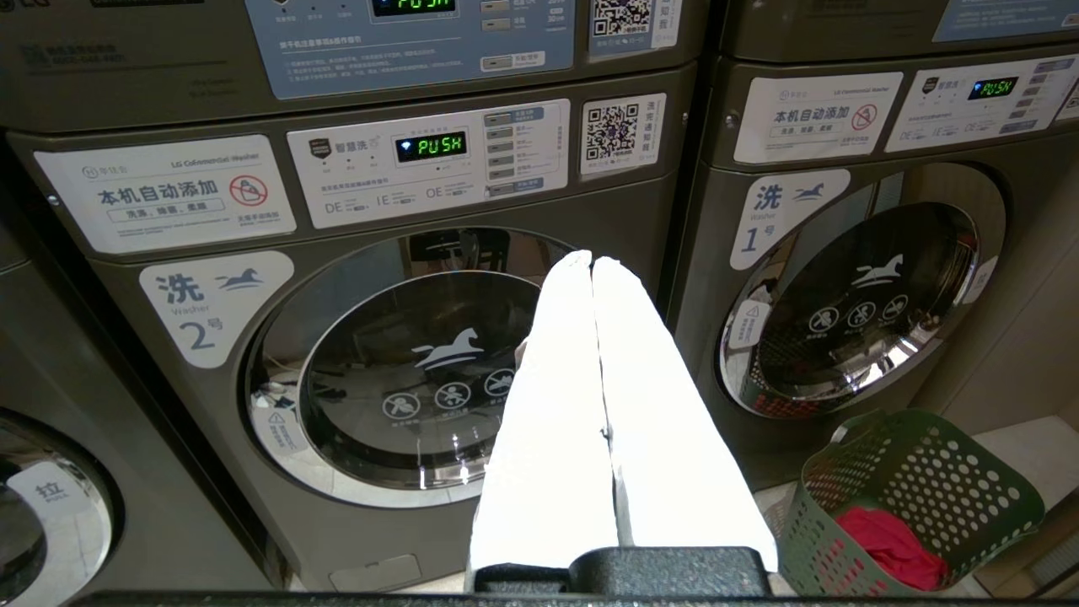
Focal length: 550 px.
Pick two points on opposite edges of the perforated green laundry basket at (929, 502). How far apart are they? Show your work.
True size: about 42.4 cm
Edges: (792, 502), (1042, 502)
Apparent size = 1042 - 792 = 250 px
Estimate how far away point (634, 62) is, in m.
0.578
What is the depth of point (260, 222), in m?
0.554
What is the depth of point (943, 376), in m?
1.231
